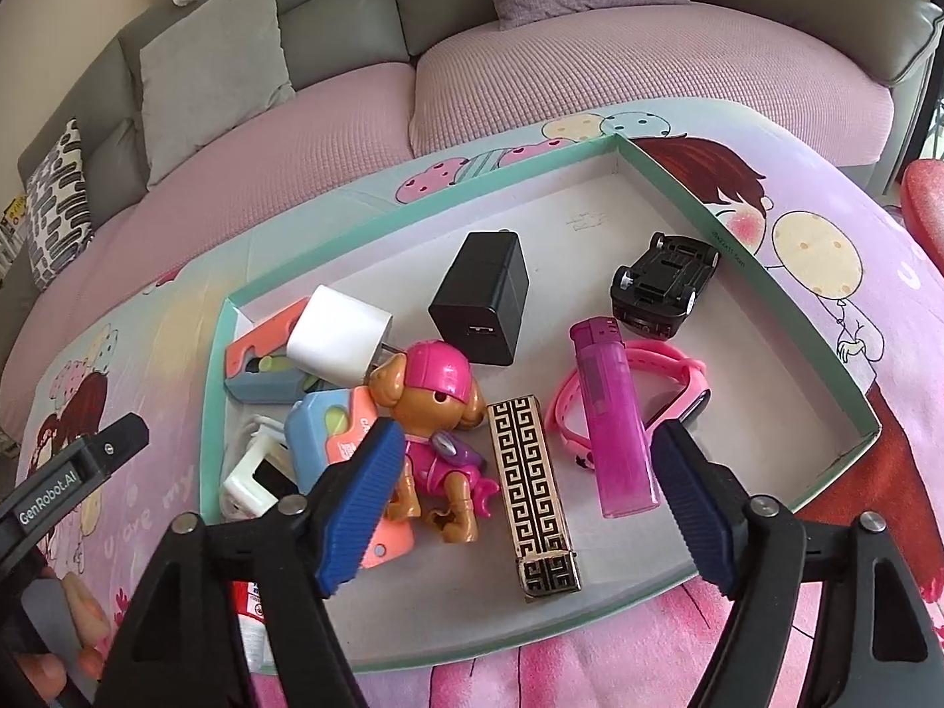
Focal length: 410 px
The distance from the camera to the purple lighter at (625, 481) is 12 cm.
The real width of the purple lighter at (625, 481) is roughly 2 cm.
